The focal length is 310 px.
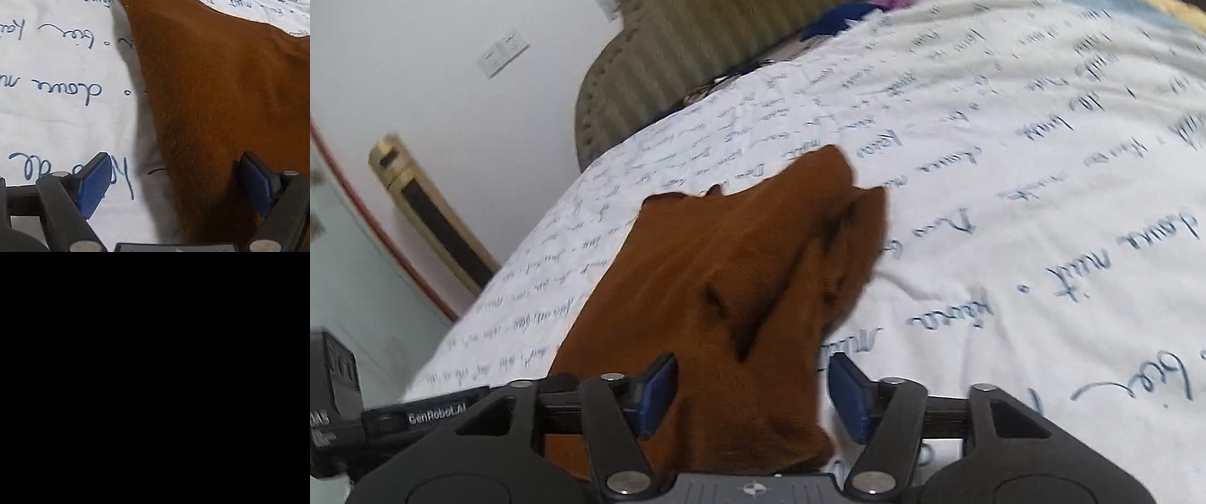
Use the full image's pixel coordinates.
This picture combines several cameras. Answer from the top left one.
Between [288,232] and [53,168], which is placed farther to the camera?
[53,168]

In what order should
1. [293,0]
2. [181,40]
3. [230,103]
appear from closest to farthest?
[230,103] → [181,40] → [293,0]

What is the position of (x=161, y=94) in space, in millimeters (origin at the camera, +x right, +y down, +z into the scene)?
(4, -20, 194)

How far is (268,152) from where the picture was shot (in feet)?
0.557

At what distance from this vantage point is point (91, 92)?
0.211 m

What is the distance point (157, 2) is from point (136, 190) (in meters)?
0.173

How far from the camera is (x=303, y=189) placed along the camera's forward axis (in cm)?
8.7

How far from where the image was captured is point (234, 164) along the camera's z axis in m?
0.158

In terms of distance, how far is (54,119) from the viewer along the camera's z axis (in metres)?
0.188

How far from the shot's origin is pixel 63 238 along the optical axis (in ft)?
0.224

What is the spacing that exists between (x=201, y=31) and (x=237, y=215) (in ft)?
0.527

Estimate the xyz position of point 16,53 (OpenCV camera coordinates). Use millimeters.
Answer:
(-107, -53, 215)

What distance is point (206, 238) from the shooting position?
131 mm

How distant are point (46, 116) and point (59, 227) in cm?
12.7

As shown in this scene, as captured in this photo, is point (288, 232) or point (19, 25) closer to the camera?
point (288, 232)

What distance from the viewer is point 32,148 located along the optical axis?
0.170m

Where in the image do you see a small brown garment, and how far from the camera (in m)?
[241, 79], 0.219 m

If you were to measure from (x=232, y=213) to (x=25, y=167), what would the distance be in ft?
0.365
